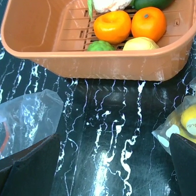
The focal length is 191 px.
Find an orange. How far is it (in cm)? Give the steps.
Position in the image: (112, 26)
Edge pixels: (94, 32), (131, 23)
Apparent size = sqrt((131 - 94)**2 + (32 - 23)**2) = 38 px
Physical size ~ 8.3 cm
Distance = focal length * physical size / apparent size = 191 * 8.3 / 38 = 41.7 cm
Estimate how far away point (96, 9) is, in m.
0.432
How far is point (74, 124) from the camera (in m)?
0.474
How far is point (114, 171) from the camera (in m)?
0.420
